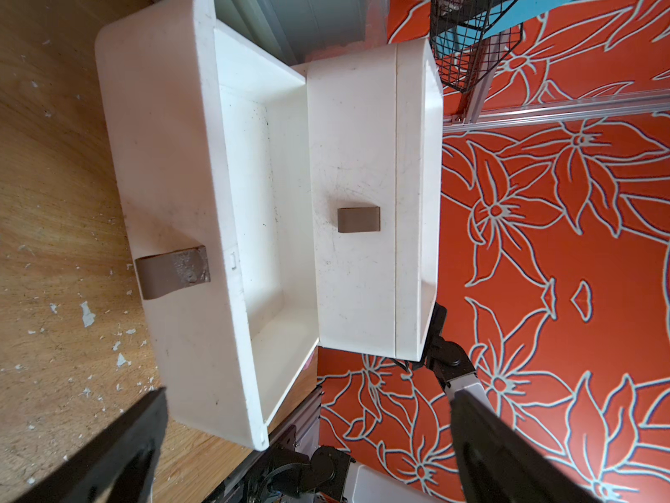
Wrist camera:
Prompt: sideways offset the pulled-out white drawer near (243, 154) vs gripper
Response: 5.6 cm to the left.

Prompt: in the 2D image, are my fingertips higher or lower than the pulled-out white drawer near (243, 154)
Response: Lower.

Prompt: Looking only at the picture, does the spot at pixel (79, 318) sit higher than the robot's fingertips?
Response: Yes.

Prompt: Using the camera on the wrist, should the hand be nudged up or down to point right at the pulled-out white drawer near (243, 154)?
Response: Up.

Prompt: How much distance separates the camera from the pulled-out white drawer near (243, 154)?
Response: About 26.2 cm.

